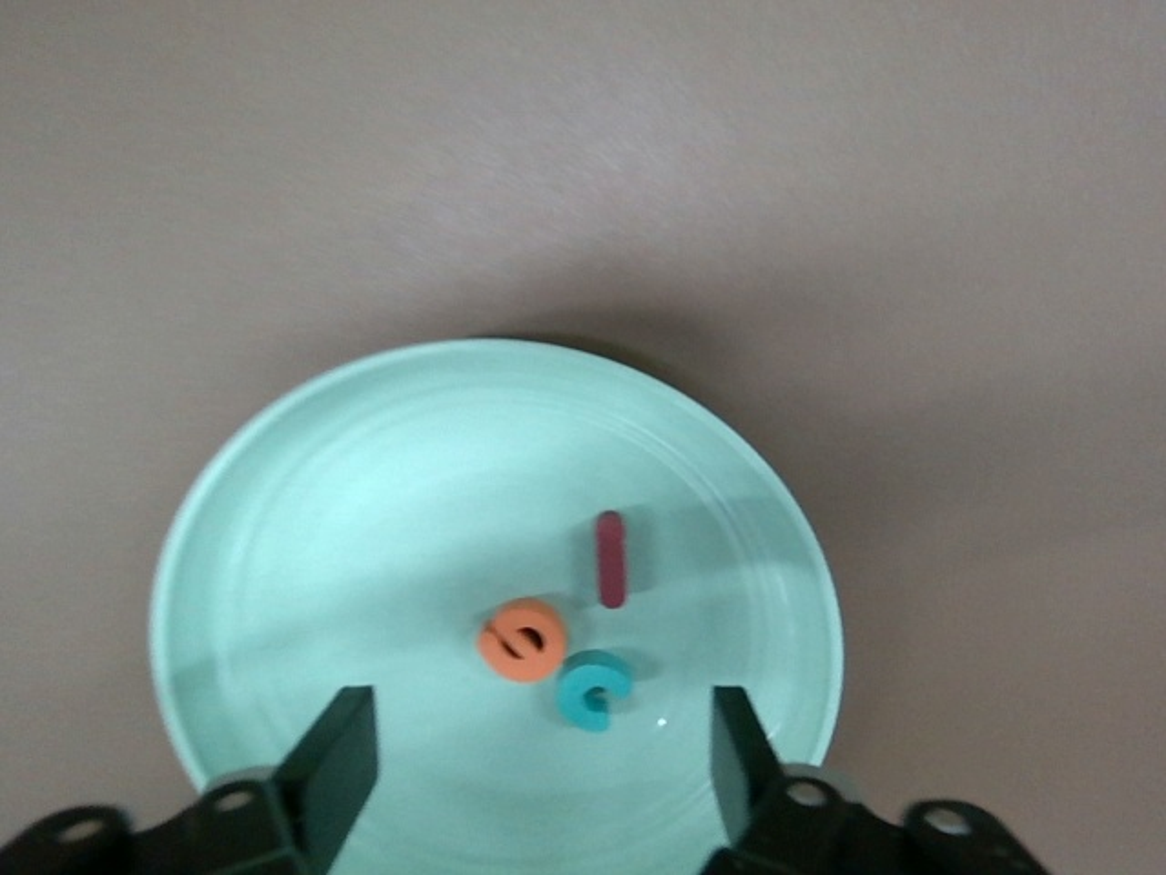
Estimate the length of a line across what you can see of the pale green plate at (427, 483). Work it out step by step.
Physical span ~ 19.0 cm
Opposite edges: (153, 607), (837, 607)
Apparent span = 837 - 153 = 684 px
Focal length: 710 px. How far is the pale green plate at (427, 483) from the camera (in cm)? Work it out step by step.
Depth = focal length * physical span / apparent span = 710 * 19.0 / 684 = 19.7 cm
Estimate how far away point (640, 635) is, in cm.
21.7
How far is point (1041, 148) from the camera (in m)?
0.187
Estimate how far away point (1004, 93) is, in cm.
18.3
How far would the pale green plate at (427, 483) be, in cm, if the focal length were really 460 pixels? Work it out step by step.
Depth = focal length * physical span / apparent span = 460 * 19.0 / 684 = 12.8 cm
